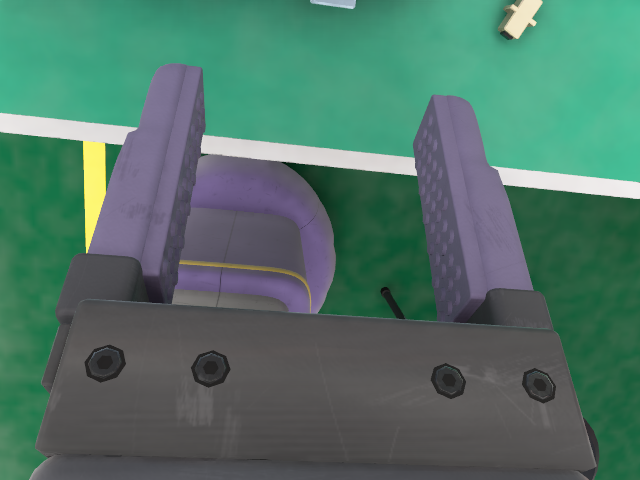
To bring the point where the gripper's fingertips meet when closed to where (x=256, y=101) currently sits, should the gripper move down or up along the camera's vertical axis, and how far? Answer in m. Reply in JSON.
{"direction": "up", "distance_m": 0.066}

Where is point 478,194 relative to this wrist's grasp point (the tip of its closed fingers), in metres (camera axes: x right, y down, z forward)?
(0.033, 0.023, -0.022)

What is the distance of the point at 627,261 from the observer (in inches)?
52.43

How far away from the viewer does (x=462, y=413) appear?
0.067 m

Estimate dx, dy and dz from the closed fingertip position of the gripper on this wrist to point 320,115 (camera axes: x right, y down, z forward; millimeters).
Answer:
(1, -58, 248)

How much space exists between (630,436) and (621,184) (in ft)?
4.736

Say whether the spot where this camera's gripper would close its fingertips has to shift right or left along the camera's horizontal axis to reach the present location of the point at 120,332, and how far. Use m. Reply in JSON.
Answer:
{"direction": "left", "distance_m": 0.025}

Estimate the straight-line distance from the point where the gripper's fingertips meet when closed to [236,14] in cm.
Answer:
25.8

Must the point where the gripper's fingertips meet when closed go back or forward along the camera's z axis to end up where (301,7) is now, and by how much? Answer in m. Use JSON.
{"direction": "forward", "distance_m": 0.224}

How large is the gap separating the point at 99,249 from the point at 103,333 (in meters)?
0.023

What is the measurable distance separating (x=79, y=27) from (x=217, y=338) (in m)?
0.347

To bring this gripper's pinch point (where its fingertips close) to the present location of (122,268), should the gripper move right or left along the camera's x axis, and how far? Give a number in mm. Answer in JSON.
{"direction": "left", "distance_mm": 30}

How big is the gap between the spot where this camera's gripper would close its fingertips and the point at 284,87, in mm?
253

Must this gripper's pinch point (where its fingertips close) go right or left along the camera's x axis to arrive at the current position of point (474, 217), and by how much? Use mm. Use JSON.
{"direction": "right", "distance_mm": 31}

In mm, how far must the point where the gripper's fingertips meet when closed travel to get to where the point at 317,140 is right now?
257

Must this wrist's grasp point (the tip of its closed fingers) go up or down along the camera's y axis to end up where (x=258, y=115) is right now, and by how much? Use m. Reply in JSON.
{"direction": "up", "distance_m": 0.057}

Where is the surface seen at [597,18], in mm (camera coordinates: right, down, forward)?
(197, -157, 368)

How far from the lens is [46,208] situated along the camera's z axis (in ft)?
3.833

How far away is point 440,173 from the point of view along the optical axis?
0.365ft

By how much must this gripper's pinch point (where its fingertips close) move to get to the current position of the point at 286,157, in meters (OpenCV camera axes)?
(-0.024, -0.029, 0.256)
